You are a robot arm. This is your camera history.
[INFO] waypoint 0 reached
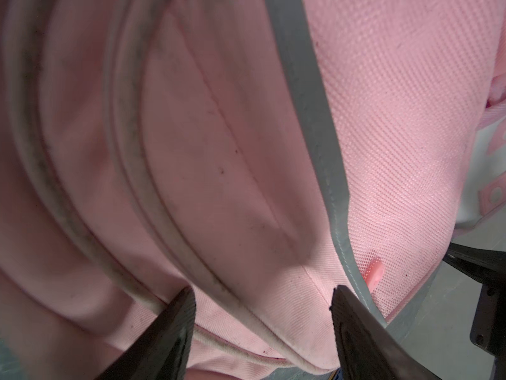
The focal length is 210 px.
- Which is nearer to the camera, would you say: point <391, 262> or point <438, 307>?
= point <391, 262>
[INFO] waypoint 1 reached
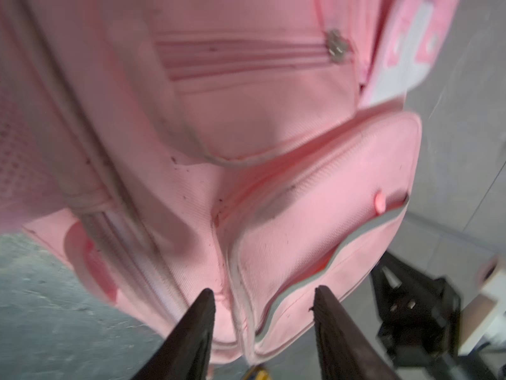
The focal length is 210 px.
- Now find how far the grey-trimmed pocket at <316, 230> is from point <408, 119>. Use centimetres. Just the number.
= 11
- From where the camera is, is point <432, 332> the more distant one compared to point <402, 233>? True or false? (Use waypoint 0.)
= True.
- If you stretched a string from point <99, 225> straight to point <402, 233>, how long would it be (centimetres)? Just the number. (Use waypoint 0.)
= 14
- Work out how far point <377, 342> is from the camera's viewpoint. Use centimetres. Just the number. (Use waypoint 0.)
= 6
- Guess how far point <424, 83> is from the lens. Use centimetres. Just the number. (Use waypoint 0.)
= 7
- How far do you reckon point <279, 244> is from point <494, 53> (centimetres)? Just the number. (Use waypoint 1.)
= 54
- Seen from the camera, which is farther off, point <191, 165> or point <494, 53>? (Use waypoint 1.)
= point <494, 53>
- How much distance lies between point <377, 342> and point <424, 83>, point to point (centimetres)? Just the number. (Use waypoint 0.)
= 8
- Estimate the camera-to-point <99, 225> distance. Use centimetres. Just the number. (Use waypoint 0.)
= 8
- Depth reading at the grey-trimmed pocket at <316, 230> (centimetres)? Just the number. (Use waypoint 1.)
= 14
